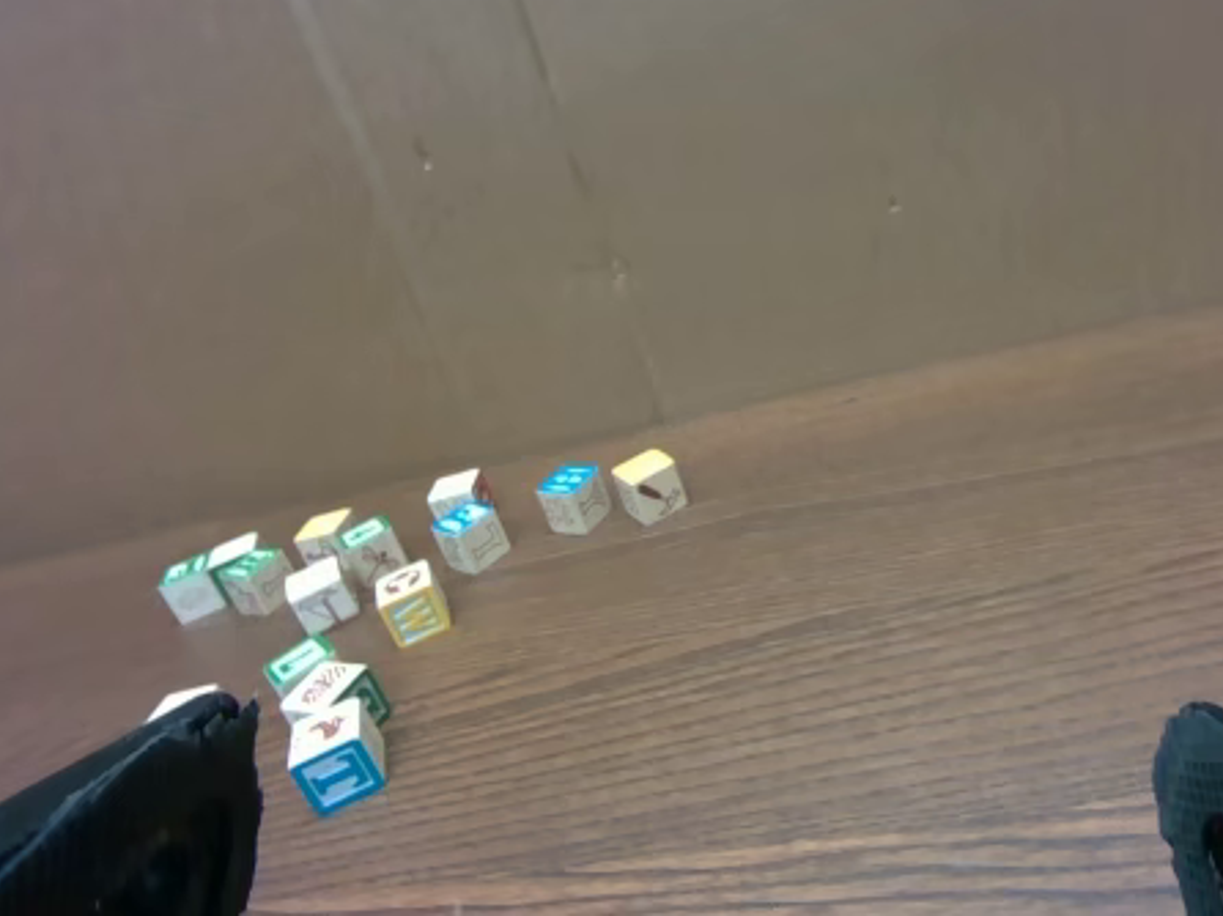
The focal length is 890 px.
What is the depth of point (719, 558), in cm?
47.4
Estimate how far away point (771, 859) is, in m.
0.298
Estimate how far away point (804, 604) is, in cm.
41.7
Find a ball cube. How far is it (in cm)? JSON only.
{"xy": [571, 492], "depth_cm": 52.7}
